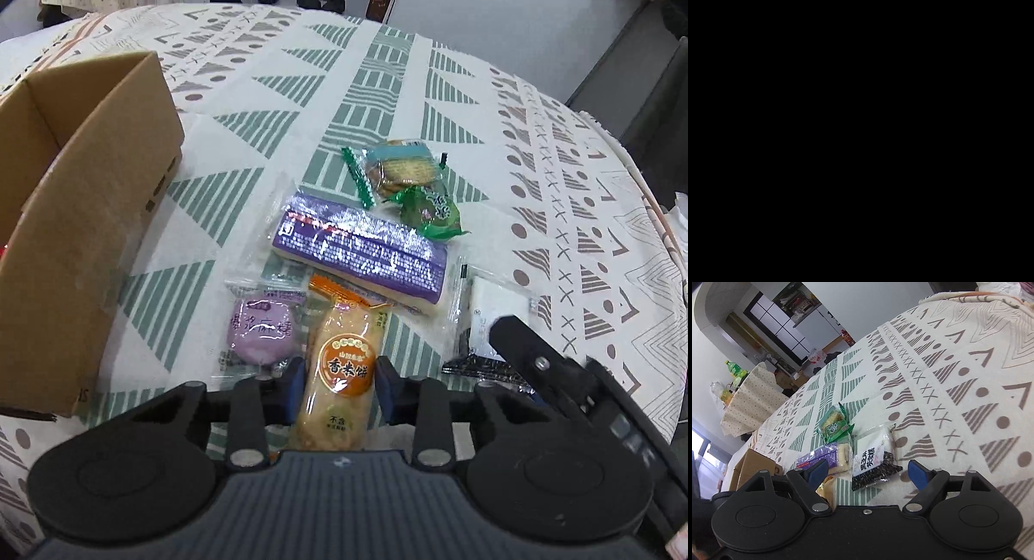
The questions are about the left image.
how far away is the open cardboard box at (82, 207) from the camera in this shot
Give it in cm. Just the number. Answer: 10.6
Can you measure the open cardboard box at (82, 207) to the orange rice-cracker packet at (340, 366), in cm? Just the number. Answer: 13.9
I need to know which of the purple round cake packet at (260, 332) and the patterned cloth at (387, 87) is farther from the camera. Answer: patterned cloth
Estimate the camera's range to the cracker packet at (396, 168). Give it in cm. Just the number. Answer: 21.9
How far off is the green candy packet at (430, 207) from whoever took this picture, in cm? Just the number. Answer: 20.0
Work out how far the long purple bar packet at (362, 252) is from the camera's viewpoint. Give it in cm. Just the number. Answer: 17.8
